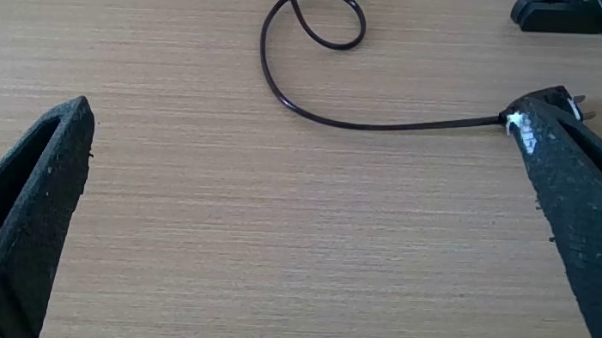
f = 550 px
The distance between the camera and the surface at [373, 243] comes out to 0.293 metres.
The real-world distance between the surface at [367, 243] and the surface at [212, 121] is approximately 0.113 metres.
The surface at [373, 243] lies at a distance from the surface at [356, 31] of about 0.153 metres.
The distance from the camera to the surface at [163, 59] is 0.344 metres.
The surface at [356, 31] sits 0.372 metres from the camera.
From the lens, the surface at [212, 121] is about 0.323 metres away.
The surface at [120, 192] lies at roughly 0.293 metres from the camera.
Along the camera's viewing axis, the surface at [368, 153] is 0.322 metres out.
